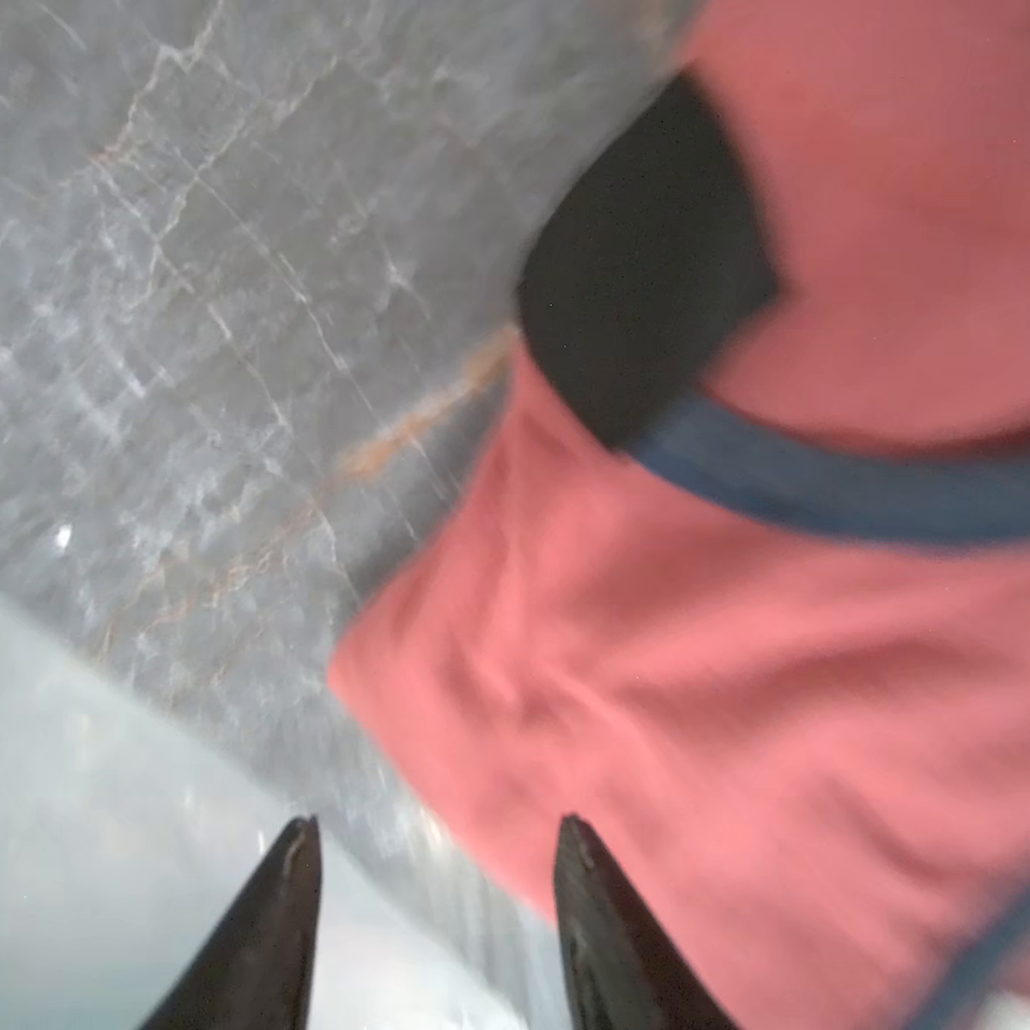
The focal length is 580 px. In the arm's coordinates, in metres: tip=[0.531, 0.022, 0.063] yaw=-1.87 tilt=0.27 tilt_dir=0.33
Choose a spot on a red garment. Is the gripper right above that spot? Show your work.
Red garment: pixel (839, 731)
Spot straight below the gripper: (485, 700)
Error right in the picture ~ 0.072 m
Error up in the picture ~ 0.005 m (measured parallel to the ground, though from here the point appears below the landing spot)
Picture right, in the arm's axes = (cos(yaw), sin(yaw)) = (cos(-1.87), sin(-1.87)) = (-0.295, -0.956)
Picture up, in the arm's axes = (-sin(yaw), cos(yaw)) = (0.956, -0.295)
Move = error right * picture right + error up * picture up = 0.072 * (-0.295, -0.956) + 0.005 * (0.956, -0.295) = (-0.016, -0.070) m
Goal = tip + move = (0.531, 0.022) + (-0.016, -0.070) = (0.515, -0.048) m
Length of the move = sqrt((-0.016)**2 + (-0.070)**2) = 0.072 m
Lined up (within 0.02 m)? 0.072 >= 0.02, so no
